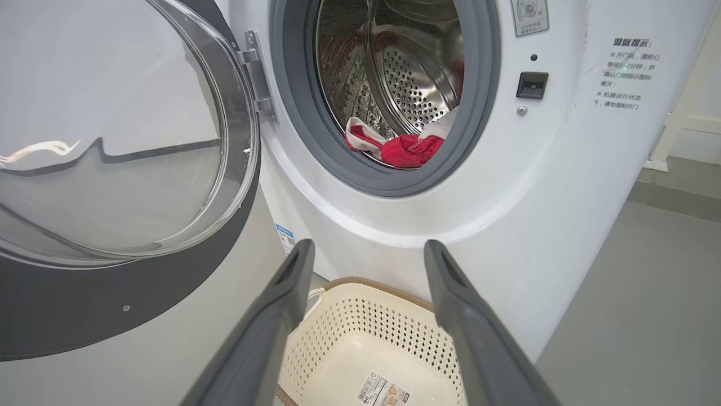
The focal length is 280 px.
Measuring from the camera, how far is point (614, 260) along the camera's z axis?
665mm

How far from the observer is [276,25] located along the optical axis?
0.40 m

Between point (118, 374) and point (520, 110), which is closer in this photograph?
point (520, 110)

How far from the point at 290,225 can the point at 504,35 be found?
1.814 ft

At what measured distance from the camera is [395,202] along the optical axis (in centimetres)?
43.1

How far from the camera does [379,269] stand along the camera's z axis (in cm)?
51.2

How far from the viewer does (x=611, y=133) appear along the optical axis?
0.21 metres

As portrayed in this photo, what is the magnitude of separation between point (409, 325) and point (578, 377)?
0.30 metres

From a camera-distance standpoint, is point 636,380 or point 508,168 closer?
point 508,168

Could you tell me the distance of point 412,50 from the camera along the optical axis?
2.052ft

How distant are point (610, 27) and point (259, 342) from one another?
11.05 inches

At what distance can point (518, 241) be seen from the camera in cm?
31.1

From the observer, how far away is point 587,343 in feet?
1.67

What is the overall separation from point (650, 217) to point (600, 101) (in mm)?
866

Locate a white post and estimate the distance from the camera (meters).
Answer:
(670, 138), 0.782 meters

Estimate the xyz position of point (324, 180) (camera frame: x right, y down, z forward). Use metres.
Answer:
(-0.066, -0.042, 0.514)

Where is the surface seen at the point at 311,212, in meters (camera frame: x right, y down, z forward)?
(-0.099, 0.020, 0.565)

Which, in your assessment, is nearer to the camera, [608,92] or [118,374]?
[608,92]
